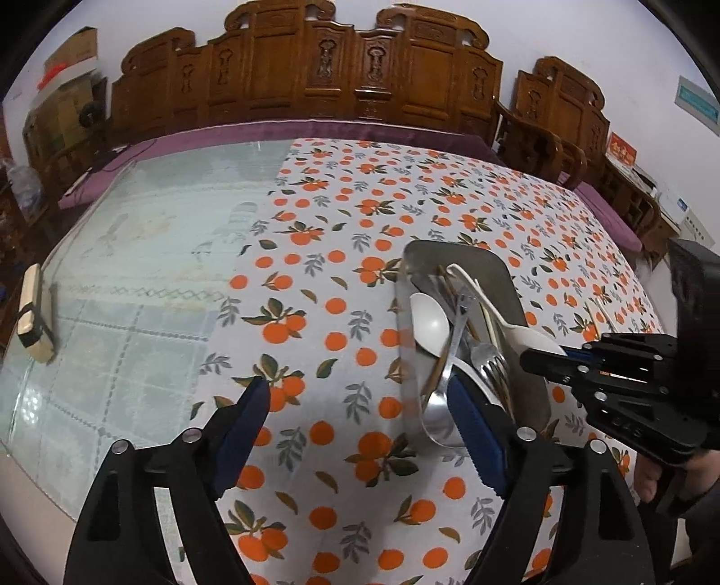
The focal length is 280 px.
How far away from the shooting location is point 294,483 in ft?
0.605

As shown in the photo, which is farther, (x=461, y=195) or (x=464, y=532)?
(x=461, y=195)

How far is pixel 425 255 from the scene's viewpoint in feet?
0.975

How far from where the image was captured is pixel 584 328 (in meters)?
0.306

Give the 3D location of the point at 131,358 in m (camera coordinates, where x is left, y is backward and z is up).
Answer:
(0.257, -0.230, -0.059)

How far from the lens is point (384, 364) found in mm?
256

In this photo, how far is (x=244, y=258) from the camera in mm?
319

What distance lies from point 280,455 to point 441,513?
0.469 ft

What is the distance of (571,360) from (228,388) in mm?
274

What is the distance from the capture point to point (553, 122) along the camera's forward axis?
940 mm

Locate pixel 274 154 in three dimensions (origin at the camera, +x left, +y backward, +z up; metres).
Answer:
(0.182, -0.509, 0.326)

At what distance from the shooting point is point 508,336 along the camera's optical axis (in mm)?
189

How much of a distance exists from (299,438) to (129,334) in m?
0.241

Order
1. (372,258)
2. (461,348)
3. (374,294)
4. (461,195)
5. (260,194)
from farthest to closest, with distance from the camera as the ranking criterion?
1. (461,195)
2. (260,194)
3. (372,258)
4. (374,294)
5. (461,348)

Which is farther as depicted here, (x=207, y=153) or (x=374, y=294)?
(x=207, y=153)

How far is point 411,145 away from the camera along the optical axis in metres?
0.884

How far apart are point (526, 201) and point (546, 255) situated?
0.632ft

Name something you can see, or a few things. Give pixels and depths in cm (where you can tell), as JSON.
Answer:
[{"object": "metal fork", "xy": [491, 359], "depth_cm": 23.6}, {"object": "white plastic spoon", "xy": [480, 297]}, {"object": "metal spoon", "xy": [442, 420], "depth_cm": 22.5}, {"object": "small wooden-and-black box", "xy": [33, 314]}, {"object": "metal tray", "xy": [508, 280], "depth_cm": 26.9}]
